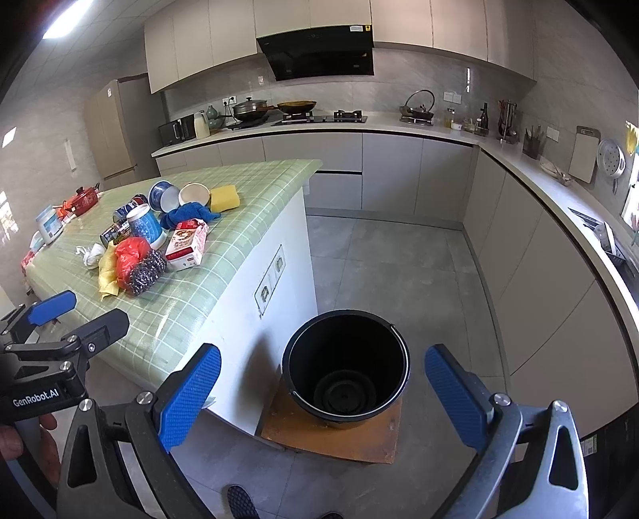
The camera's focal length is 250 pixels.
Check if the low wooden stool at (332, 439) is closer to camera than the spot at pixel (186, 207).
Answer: no
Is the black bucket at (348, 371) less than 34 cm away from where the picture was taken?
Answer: no
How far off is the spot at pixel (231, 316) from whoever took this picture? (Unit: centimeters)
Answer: 42.8 cm.
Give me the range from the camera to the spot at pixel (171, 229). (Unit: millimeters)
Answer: The camera is 453 mm from the spot at pixel (171, 229).
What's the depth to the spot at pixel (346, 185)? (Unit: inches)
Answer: The depth is 71.2 in.
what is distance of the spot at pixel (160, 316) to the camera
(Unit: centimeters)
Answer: The depth is 27.5 cm.
